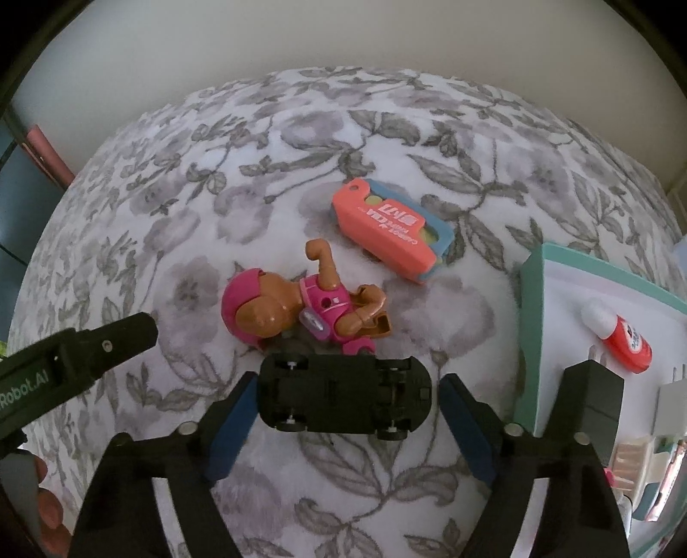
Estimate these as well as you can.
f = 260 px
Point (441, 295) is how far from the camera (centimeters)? The depth is 13.8 cm.
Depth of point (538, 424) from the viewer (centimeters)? The depth is 10.4 cm.
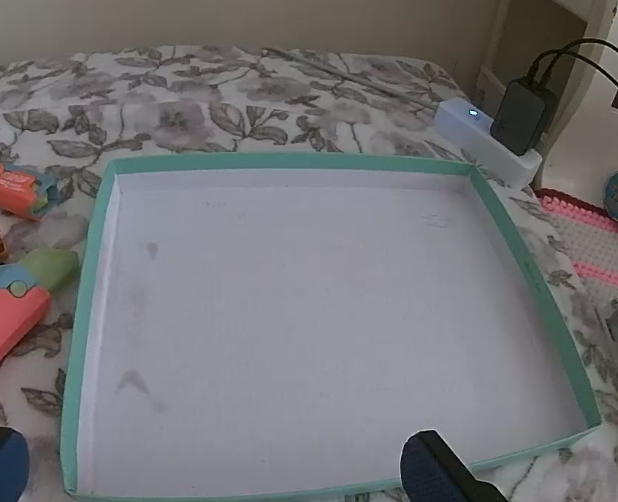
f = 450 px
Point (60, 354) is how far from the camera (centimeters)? The depth is 22.1 cm.
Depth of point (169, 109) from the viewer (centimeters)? The depth is 38.5 cm.
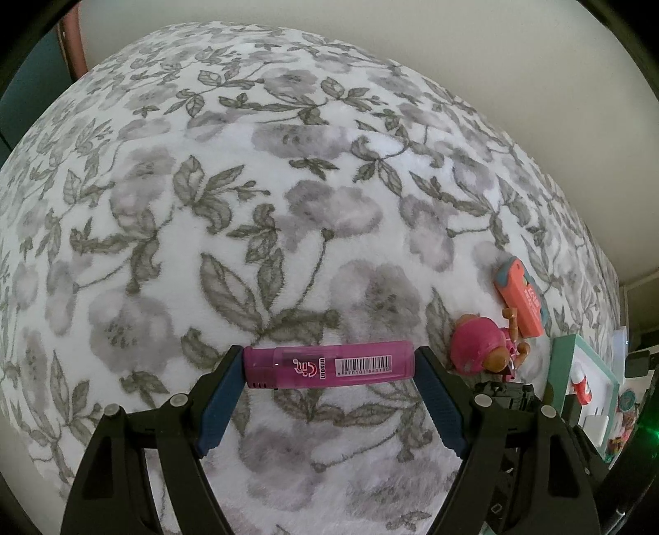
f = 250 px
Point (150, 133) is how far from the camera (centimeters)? The depth is 16.1 cm.
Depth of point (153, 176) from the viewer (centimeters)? The depth is 15.0 cm.
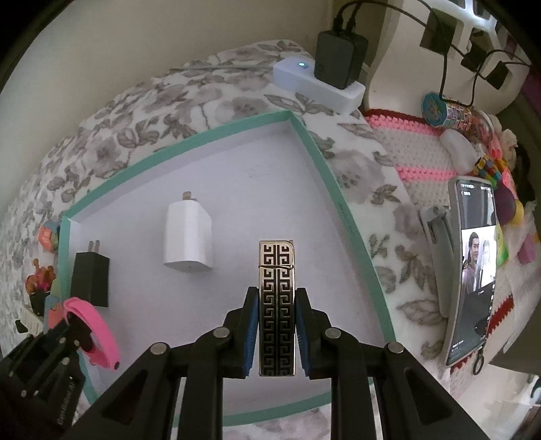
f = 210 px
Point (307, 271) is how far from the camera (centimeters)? The depth is 15.3 cm.
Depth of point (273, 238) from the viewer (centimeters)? The depth is 16.2 cm.
